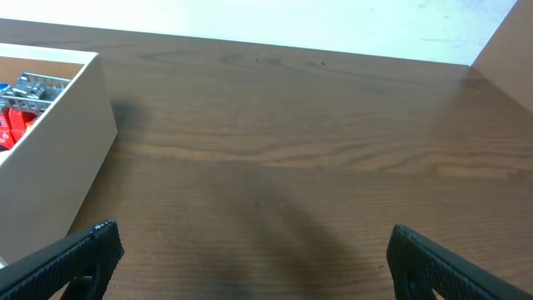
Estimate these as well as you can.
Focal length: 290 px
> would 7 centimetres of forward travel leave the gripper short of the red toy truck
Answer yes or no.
yes
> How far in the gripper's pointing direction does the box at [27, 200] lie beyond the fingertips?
I'd say 8.1 centimetres.
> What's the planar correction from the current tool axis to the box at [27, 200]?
Move 14.8 centimetres left and 4.2 centimetres down.
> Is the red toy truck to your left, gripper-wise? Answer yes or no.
yes
